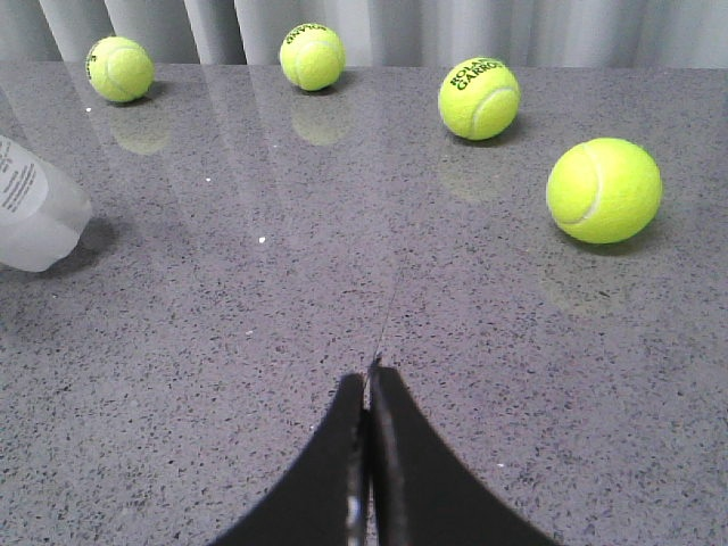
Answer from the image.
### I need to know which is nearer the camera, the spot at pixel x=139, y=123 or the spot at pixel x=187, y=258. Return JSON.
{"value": "spot at pixel x=187, y=258"}

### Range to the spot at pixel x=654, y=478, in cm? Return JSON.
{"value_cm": 23.6}

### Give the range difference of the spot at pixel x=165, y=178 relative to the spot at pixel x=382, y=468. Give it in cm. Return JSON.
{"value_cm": 40.6}

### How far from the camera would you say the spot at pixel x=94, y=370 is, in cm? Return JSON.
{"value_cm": 31.8}

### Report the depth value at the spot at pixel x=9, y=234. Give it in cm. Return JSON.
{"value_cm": 32.3}

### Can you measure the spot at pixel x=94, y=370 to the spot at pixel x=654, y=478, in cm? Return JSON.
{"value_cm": 28.8}

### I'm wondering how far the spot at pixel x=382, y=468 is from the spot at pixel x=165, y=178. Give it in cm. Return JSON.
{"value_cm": 45.6}

